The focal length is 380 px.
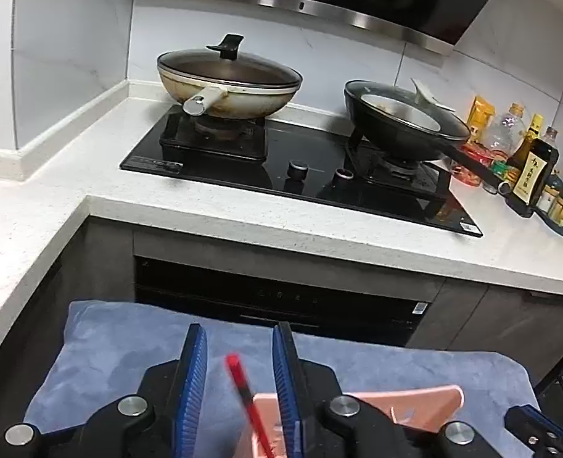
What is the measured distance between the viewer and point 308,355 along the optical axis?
1.548ft

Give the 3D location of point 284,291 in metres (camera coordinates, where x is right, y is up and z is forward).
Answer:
(0.007, -0.116, 0.706)

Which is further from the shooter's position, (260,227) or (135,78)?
(135,78)

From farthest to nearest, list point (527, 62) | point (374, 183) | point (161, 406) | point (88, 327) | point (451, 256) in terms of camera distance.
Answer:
point (527, 62) → point (374, 183) → point (451, 256) → point (88, 327) → point (161, 406)

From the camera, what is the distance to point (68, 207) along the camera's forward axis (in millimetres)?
522

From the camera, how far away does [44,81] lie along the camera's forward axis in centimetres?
56.1

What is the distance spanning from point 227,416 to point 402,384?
0.24 metres

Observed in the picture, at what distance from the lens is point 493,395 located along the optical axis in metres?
0.47

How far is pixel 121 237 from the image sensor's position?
24.61 inches

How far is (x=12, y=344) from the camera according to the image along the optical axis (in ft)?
1.23

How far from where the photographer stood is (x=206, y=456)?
330mm

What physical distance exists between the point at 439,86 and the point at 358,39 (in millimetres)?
297

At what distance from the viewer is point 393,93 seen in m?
0.89

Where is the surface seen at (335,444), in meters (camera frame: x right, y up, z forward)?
(0.012, -0.043, 0.067)

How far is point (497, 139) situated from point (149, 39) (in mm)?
1125

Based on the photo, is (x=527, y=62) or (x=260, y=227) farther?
(x=527, y=62)

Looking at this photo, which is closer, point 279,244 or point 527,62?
point 279,244

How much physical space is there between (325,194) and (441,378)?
1.317 feet

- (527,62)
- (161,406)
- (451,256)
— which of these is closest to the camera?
(161,406)

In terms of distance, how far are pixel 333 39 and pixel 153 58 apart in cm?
52.5

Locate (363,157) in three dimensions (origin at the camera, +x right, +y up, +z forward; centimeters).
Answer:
(20.3, 17.4, 90.9)

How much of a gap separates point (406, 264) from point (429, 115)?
43.6 cm

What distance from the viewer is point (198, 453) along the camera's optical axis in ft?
1.09
